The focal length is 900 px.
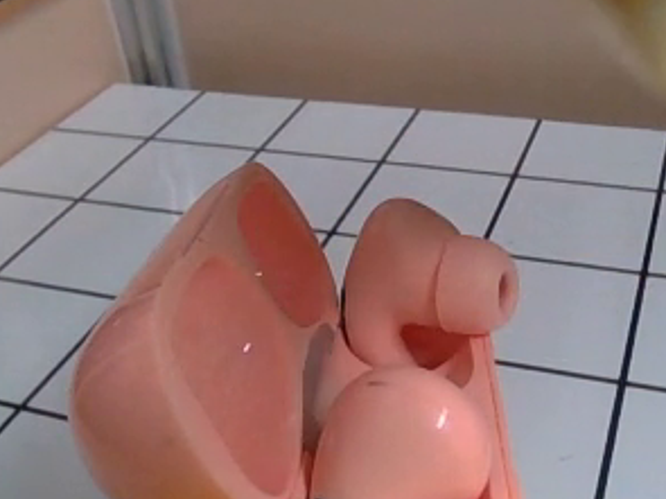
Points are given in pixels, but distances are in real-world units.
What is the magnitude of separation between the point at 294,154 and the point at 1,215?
0.718 feet

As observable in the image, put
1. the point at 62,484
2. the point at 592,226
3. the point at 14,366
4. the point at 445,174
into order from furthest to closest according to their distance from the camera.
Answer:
1. the point at 445,174
2. the point at 592,226
3. the point at 14,366
4. the point at 62,484

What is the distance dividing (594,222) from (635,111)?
0.668ft

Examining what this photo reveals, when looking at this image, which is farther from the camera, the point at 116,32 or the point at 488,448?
the point at 116,32

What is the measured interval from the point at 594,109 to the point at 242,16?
0.328 meters

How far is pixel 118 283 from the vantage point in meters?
0.570

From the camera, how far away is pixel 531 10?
728 millimetres

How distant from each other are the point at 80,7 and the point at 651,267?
0.542 meters

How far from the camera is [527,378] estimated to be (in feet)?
1.498

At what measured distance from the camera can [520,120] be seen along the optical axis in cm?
70.9

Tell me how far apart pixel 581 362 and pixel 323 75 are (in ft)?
1.478

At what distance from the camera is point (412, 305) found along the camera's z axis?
0.094 metres

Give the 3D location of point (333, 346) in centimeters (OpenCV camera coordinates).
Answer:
(0.0, 1.0, 9.5)

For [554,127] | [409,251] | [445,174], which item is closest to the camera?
[409,251]

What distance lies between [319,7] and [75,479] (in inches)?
19.85

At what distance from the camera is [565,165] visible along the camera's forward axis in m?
0.639

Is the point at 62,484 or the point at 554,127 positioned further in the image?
the point at 554,127

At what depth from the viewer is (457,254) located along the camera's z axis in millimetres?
93

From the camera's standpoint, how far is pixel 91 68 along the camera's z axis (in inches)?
32.49

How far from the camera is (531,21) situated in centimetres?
73.2

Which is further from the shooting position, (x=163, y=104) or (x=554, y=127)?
(x=163, y=104)

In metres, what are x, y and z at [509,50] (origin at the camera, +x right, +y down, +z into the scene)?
(0.148, -0.165, 0.752)

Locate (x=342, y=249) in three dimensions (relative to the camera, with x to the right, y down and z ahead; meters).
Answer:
(0.006, 0.001, 0.576)
